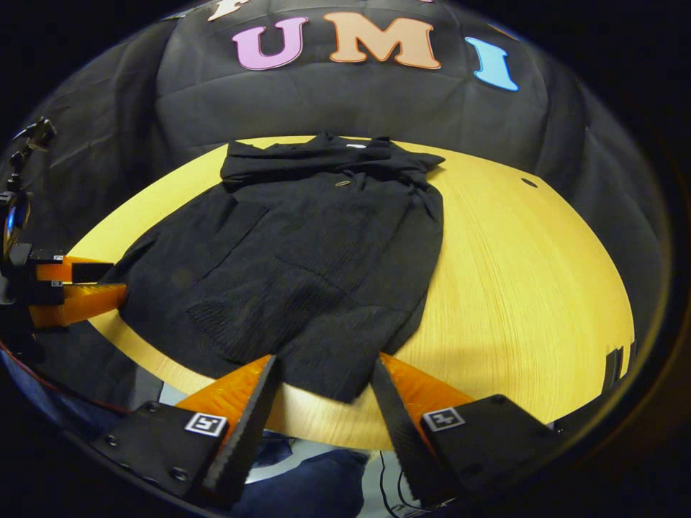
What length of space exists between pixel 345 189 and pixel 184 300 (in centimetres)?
25.2

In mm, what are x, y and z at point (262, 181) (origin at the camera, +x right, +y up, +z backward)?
(-127, 143, -344)

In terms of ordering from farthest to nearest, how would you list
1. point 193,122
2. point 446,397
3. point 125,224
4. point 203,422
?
point 193,122 > point 125,224 > point 446,397 > point 203,422

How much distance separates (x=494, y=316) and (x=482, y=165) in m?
0.583

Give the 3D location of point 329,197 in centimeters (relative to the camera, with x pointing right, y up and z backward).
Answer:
(-1.9, 9.2, -30.3)

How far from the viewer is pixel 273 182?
0.347 metres

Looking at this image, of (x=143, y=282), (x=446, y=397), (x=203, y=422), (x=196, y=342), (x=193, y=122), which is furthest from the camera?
(x=193, y=122)

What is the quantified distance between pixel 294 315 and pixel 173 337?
10.5 centimetres

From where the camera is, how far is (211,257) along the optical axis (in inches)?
8.30

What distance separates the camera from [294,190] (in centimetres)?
32.3

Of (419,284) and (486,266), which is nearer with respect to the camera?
(419,284)

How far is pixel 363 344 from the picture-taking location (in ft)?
0.469

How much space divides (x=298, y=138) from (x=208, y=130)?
413mm

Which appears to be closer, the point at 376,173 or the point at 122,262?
the point at 122,262

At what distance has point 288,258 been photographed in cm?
20.7

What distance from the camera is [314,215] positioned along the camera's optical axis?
0.268 metres

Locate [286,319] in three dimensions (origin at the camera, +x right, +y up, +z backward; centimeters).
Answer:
(-4.1, -4.7, -15.6)

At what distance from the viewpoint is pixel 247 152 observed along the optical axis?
0.367m

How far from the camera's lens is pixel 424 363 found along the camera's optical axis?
0.462 feet

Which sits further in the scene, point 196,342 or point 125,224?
point 125,224

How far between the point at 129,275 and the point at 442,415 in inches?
11.93

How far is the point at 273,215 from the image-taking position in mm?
268

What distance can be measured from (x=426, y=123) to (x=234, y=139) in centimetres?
69.3
